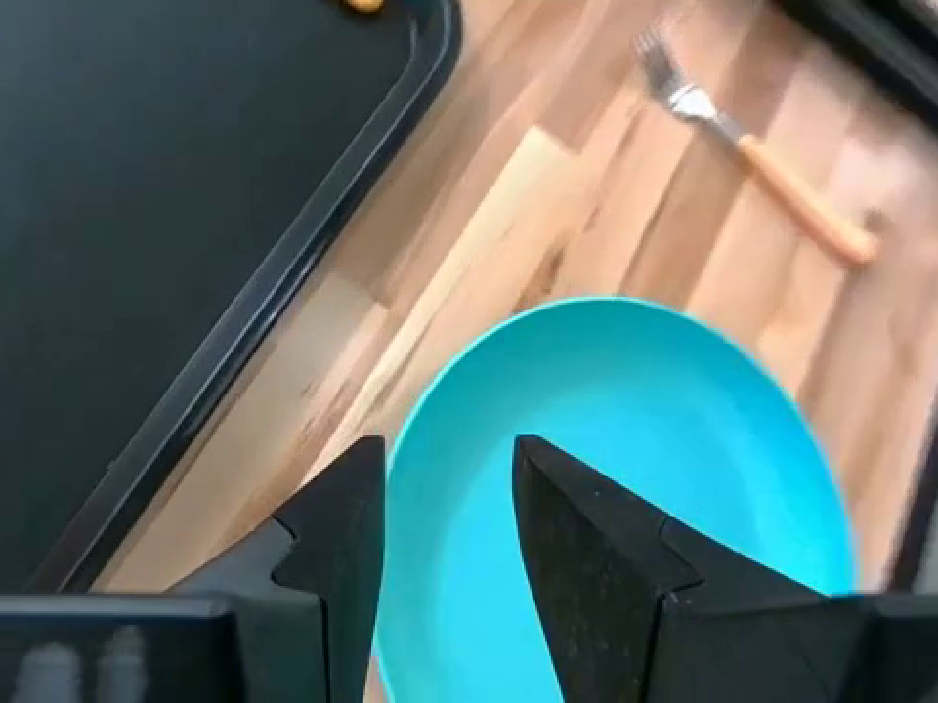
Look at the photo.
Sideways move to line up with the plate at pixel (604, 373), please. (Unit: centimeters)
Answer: right: 9.7
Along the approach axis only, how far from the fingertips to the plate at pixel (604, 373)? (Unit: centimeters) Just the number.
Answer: 21.4
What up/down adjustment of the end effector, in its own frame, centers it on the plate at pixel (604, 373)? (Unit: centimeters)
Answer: down: 6.6
